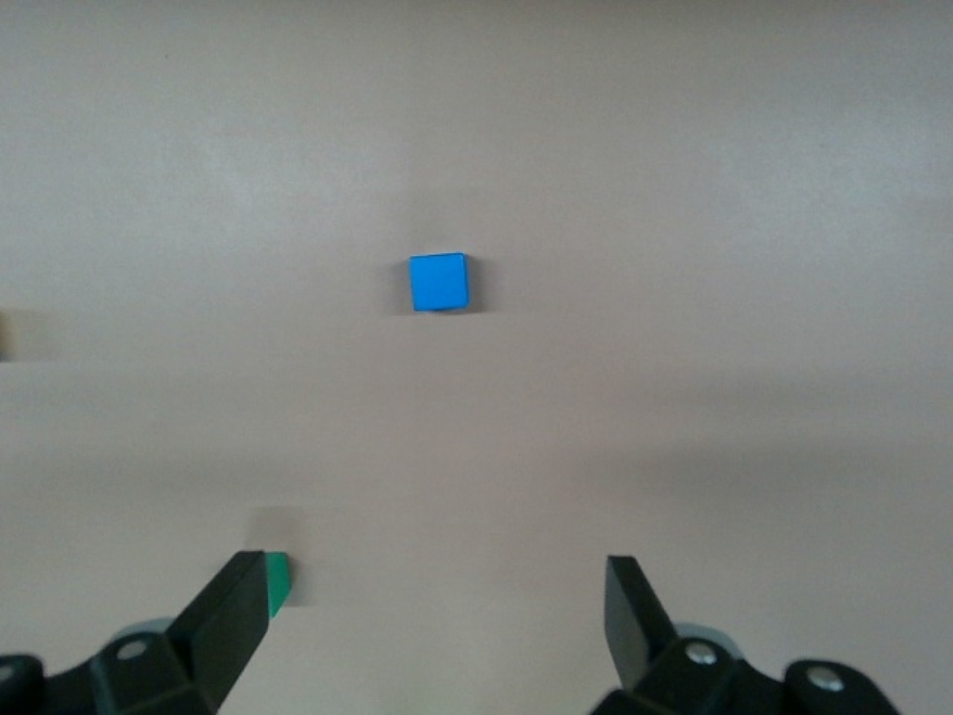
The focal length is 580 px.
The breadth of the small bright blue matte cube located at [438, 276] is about 5 cm.
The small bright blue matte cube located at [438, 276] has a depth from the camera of 52 cm.
